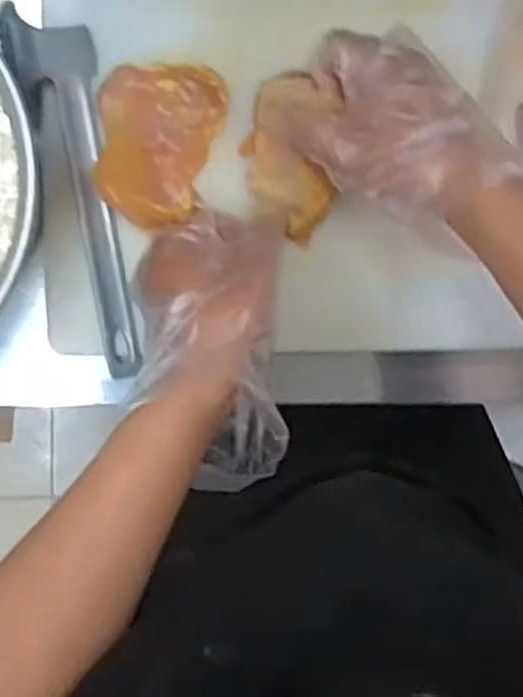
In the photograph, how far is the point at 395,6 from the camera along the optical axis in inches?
19.62

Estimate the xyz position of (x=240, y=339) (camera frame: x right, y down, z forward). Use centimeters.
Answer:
(-1.1, -0.5, 40.7)

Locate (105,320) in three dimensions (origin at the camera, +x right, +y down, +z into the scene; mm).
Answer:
(-100, -18, 492)

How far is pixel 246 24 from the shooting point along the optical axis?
49.6 cm

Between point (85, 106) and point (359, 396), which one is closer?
point (85, 106)

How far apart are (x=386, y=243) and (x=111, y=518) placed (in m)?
0.261

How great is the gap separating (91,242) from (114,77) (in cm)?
10.5

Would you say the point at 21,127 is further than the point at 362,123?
No

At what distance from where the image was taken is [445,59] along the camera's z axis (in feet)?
1.661

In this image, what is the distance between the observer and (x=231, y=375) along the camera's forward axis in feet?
1.307

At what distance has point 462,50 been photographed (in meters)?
0.504

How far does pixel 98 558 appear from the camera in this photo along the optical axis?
13.90 inches

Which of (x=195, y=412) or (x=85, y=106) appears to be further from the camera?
(x=85, y=106)

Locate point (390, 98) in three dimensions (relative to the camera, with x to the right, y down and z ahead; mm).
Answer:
(69, -134, 412)

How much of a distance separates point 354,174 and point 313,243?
0.080 metres

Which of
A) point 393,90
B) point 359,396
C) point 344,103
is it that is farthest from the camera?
point 359,396

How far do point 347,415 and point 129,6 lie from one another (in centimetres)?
30.9

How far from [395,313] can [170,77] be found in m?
0.213

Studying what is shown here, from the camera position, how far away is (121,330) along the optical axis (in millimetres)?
497

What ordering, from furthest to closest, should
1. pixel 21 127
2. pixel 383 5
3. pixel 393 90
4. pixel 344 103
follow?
pixel 383 5, pixel 344 103, pixel 393 90, pixel 21 127

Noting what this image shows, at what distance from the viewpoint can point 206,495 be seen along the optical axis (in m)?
0.418

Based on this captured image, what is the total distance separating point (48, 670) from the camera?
13.04 inches

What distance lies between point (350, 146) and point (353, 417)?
0.198 metres
